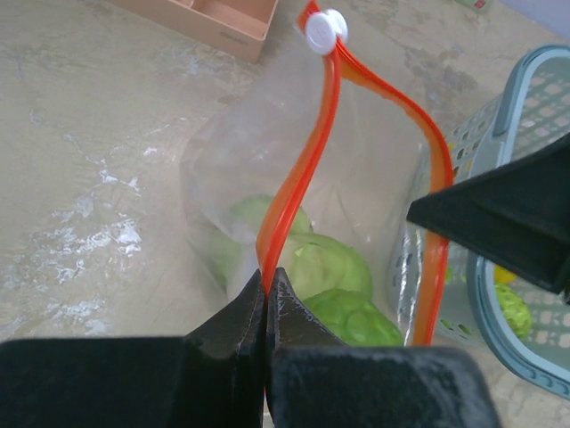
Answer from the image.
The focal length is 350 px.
[request] What distance separates the surface at [538, 231] from the camera? Report lengths in centimeters.
[reply] 15.3 cm
[request] Of the surface at [257, 159] and the surface at [305, 331], which one is farther from the camera?
[reply] the surface at [257, 159]
[request] Please identify which of the surface at [504, 256] and the surface at [378, 250] is nearest the camera.
[reply] the surface at [504, 256]
[request] what is distance of the surface at [508, 246] to the camera
Report lengths in centimeters.
[reply] 16.6 cm
